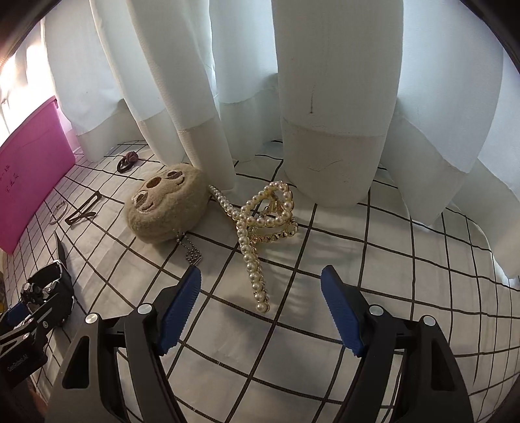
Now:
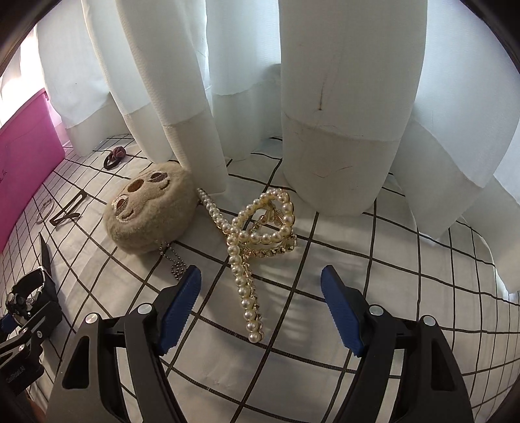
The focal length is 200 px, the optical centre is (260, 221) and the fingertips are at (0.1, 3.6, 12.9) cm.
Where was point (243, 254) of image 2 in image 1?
[251, 240]
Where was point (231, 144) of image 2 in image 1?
[237, 147]
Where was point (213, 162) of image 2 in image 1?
[222, 162]
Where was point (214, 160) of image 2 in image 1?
[223, 161]
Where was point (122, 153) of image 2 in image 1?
[135, 157]
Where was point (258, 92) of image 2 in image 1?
[260, 100]
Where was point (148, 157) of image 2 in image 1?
[160, 161]
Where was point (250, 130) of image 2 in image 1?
[253, 134]
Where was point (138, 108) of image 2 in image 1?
[152, 115]
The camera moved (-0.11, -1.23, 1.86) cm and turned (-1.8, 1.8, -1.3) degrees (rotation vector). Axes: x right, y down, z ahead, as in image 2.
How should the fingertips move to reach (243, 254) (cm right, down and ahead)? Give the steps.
In image 1: (251, 240)
Lens distortion: small
With the camera's turn undone = (251, 240) rotated by (1.8, -1.8, 1.3) degrees = (244, 233)
Shift in y = 233 - 254 = -21 px
Pixels from centre = 233 - 221 = 12 px
Depth = (focal length · move down - pixels from centre · move ahead) / shift = (200 · (-1.23) - 12 · 1.86) / (-21) = (-246 - 22.32) / (-21) = -268.32 / (-21) = 12.8 cm
Right of the camera = (x - centre x) · depth / focal length = (243 - 260) · 12.8 / 200 = -1.1 cm
Down from the camera = (y - centre y) · depth / focal length = (254 - 221) · 12.8 / 200 = 2.1 cm
Offset = (right, down, depth) - fingertips = (-1.1, 2.1, 12.8) - (0.1, 3.6, 12.9) = (-1.2, -1.5, -0.1) cm
If I closed now, would that point be between the fingertips? maybe
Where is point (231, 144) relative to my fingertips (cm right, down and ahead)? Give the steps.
In image 1: (237, 147)
Lens distortion: small
With the camera's turn undone = (237, 147) rotated by (1.8, -1.8, 1.3) degrees = (232, 139)
Shift in y = 139 - 144 = -5 px, too small to triangulate
Estimated depth ≈ 17.5 cm
Right of the camera ≈ -2.8 cm
Down from the camera ≈ -7.2 cm
Offset = (right, down, depth) - fingertips = (-2.8, -7.2, 17.5) - (0.1, 3.6, 12.9) = (-2.9, -10.8, 4.6) cm
If I closed now, would that point be between the fingertips? no
